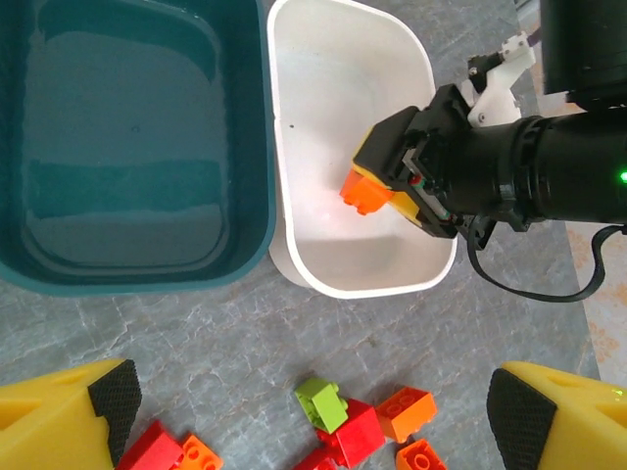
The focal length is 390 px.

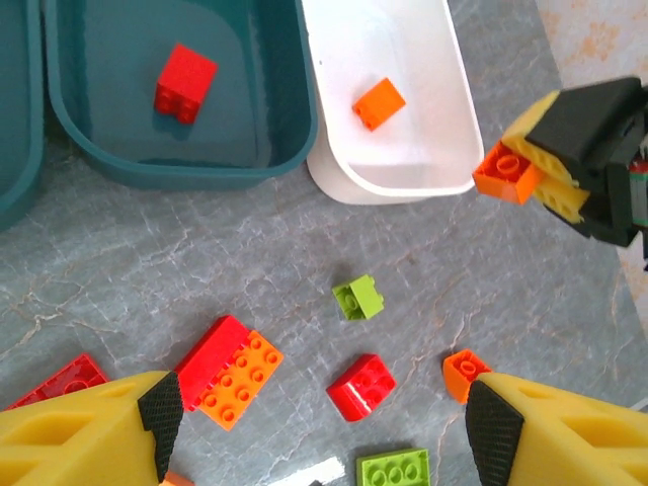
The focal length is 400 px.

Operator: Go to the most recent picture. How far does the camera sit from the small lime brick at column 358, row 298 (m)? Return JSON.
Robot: {"result_m": 0.310}
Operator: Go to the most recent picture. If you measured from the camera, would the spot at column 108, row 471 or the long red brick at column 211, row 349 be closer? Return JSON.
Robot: {"result": "spot at column 108, row 471"}
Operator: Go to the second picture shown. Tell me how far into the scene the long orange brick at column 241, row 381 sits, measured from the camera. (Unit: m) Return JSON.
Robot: {"result_m": 0.279}
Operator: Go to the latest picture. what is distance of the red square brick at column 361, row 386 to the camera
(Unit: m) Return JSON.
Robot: {"result_m": 0.308}
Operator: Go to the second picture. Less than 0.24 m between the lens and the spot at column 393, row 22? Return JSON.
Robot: {"result": false}
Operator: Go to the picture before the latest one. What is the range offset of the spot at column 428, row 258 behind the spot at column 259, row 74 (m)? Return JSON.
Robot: {"result_m": 0.067}
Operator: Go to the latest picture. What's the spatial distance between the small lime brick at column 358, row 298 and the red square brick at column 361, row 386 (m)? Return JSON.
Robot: {"result_m": 0.068}
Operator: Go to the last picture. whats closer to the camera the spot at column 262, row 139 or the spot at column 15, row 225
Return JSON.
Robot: {"result": "spot at column 15, row 225"}
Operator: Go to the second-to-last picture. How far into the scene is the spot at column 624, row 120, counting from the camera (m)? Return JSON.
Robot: {"result_m": 0.171}
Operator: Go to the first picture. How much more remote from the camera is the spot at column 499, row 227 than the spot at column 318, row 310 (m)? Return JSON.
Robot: {"result_m": 0.132}
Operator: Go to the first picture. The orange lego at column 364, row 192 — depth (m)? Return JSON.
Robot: {"result_m": 0.323}
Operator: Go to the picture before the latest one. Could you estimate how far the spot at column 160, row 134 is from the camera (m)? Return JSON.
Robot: {"result_m": 0.292}
